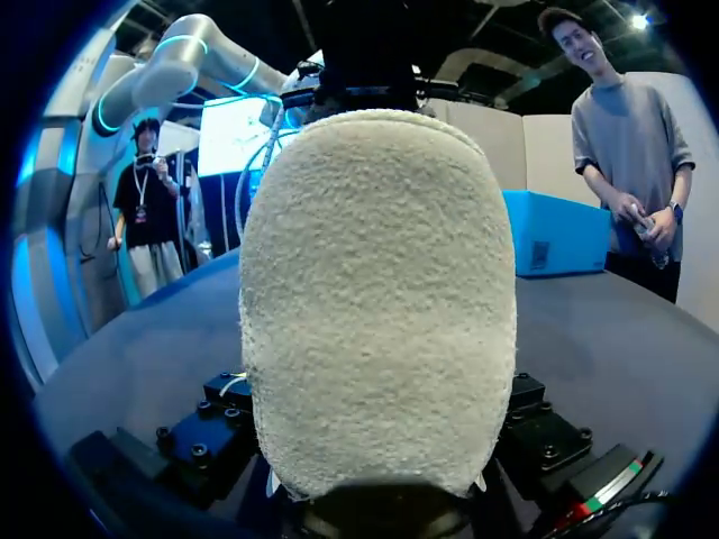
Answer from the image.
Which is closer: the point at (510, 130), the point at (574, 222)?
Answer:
point at (574, 222)
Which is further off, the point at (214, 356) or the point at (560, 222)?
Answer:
point at (560, 222)
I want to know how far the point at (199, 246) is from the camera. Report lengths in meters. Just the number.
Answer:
1.975
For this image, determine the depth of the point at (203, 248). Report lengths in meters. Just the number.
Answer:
1.991
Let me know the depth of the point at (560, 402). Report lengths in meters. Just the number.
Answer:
0.102
